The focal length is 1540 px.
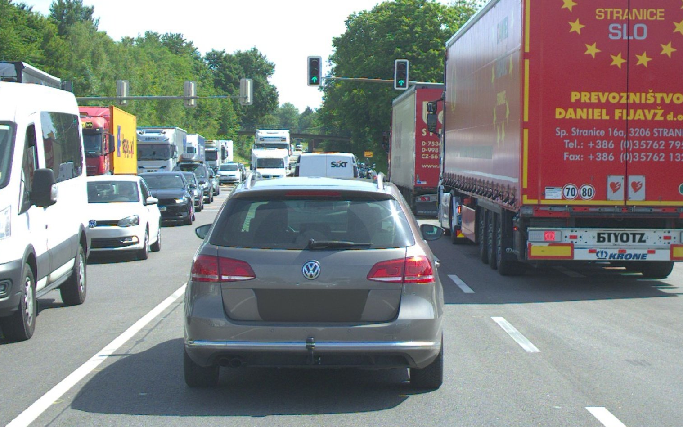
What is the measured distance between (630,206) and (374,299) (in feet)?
31.0

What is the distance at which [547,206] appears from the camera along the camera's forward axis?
18.4 meters

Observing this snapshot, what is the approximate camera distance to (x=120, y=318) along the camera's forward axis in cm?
1574

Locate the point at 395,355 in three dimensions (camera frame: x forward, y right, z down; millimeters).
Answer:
(9360, 327, 854)

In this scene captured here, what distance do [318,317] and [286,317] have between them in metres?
0.20

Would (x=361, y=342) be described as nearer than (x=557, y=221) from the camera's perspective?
Yes

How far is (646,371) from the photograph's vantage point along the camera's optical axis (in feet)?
38.6

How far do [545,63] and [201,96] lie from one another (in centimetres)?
6233

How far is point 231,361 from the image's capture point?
9375 millimetres

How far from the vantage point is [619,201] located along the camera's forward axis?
18483 millimetres

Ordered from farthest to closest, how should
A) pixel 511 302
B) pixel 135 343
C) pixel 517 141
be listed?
pixel 517 141, pixel 511 302, pixel 135 343

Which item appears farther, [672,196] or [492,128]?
[492,128]

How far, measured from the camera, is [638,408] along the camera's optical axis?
32.5ft

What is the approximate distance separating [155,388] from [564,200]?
8786mm

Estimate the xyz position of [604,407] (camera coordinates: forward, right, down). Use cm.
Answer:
(998, 171, 125)

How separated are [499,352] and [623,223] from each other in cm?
953

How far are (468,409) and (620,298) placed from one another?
28.6 feet

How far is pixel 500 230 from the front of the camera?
24.0 meters

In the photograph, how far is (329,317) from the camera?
9.41 m

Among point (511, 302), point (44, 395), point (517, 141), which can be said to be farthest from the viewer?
point (517, 141)

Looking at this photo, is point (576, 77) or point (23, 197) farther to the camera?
point (576, 77)

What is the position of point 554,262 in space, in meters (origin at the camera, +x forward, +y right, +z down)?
(18.65, 2.58, 0.59)

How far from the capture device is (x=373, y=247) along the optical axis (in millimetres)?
9489
